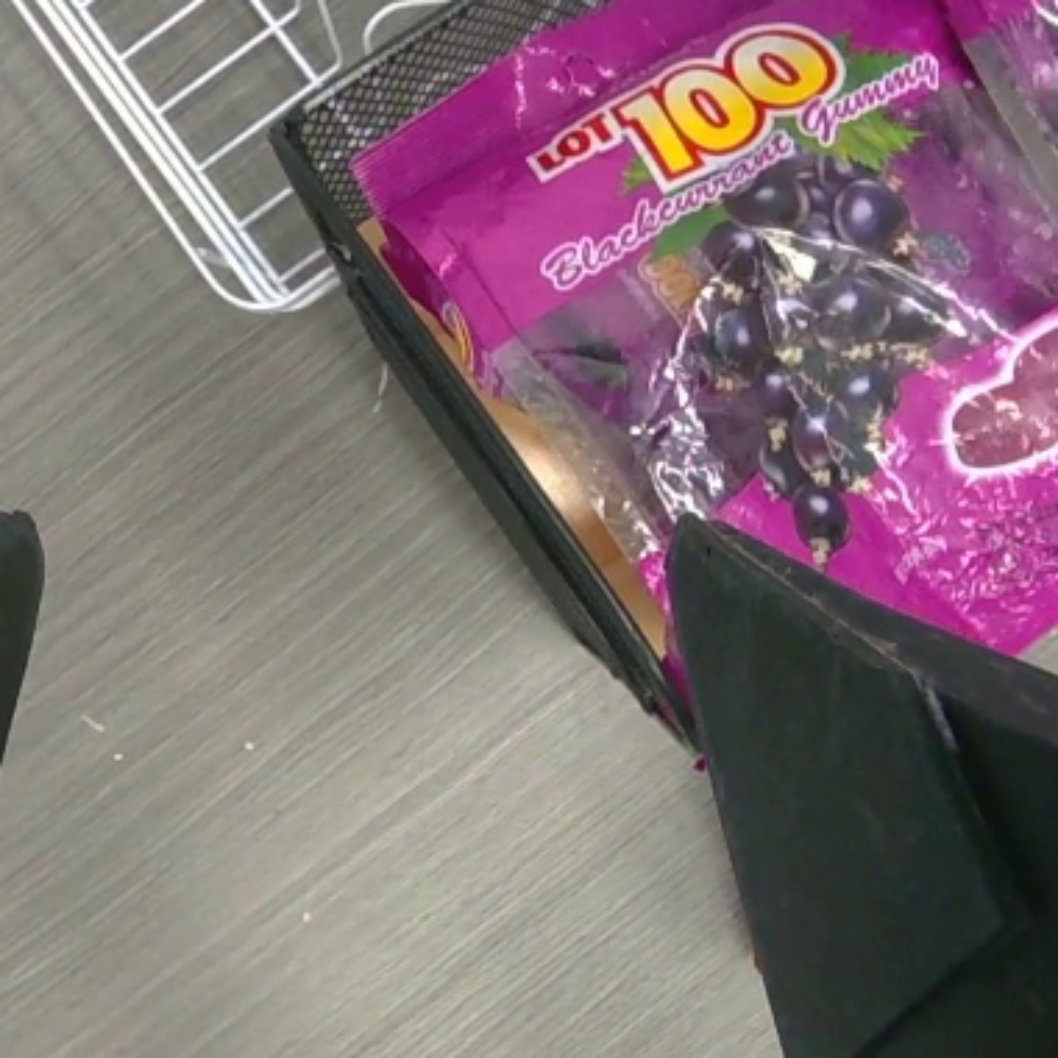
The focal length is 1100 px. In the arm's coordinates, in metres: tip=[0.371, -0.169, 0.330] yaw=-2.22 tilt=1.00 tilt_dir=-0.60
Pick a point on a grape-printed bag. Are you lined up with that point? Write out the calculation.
Grape-printed bag: at (803, 313)
Where the gripper would land, going straight down: (415, 529)
Gap right in the image: about 0.082 m
Gap up in the image: about 0.042 m
Image right, in the arm's axes = (cos(yaw), sin(yaw)) = (cos(-2.22), sin(-2.22)) = (-0.605, -0.797)
Image up, in the arm's axes = (-sin(yaw), cos(yaw)) = (0.797, -0.605)
Move = gap right * image right + gap up * image up = 0.082 * (-0.605, -0.797) + 0.042 * (0.797, -0.605) = (-0.016, -0.091) m
Goal = tip + move = (0.371, -0.169) + (-0.016, -0.091) = (0.355, -0.260) m
Length of the move = sqrt((-0.016)^2 + (-0.091)^2) = 0.092 m
Lined up (within 0.02 m)? 0.092 >= 0.02, so no
